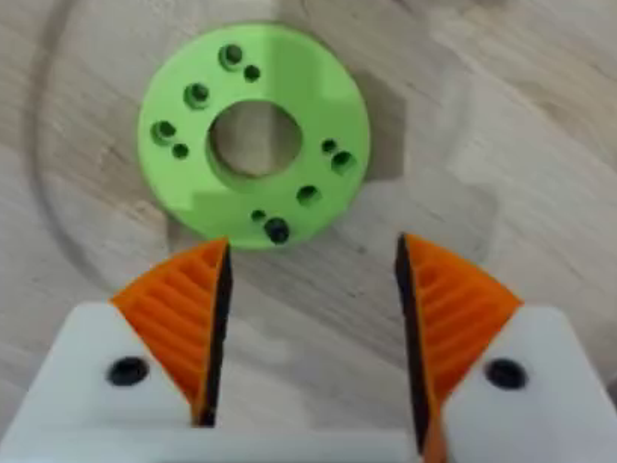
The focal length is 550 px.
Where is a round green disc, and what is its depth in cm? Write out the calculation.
Location: (256, 61)
Opposite edges: (139, 136), (369, 136)
Apparent size = 369 - 139 = 230 px
Physical size: about 8.7 cm
Depth = focal length * physical size / apparent size = 550 * 8.7 / 230 = 20.8 cm
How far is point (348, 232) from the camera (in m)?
0.25
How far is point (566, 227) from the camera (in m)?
0.26
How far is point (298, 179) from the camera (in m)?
0.22
